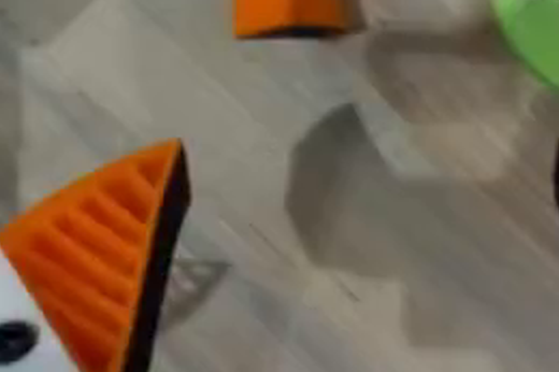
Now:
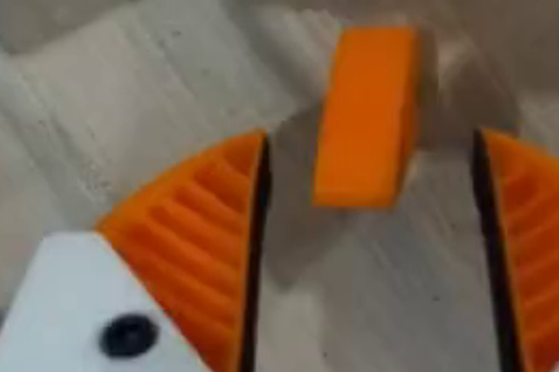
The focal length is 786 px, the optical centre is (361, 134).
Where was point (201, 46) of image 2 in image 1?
[170, 0]
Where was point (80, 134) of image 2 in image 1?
[97, 93]
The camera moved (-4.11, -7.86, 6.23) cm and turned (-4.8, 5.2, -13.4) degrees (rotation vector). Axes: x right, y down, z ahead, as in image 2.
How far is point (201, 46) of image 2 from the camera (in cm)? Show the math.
Match in image 1: (170, 0)
Lens distortion: small
Without the rotation = (170, 0) rotated by (4.8, -5.2, 13.4) degrees = (135, -124)
Disparity in y = -124 - 46 = -170 px
Pixels from centre = -124 - 134 = -258 px
Depth = (focal length · move down - pixels from centre · move ahead) / disparity = (786 · (-7.86) - (-258) · 6.23) / (-170) = (-6177.96 - (-1607.34)) / (-170) = -4570.62 / (-170) = 26.9 cm
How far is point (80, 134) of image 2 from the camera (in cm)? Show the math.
Match in image 1: (97, 93)
Lens distortion: small
Without the rotation = (97, 93) rotated by (4.8, -5.2, 13.4) degrees = (38, -47)
Disparity in y = -47 - 134 = -181 px
Pixels from centre = -47 - 134 = -181 px
Depth = (focal length · move down - pixels from centre · move ahead) / disparity = (786 · (-7.86) - (-181) · 6.23) / (-181) = (-6177.96 - (-1127.63)) / (-181) = -5050.33 / (-181) = 27.9 cm
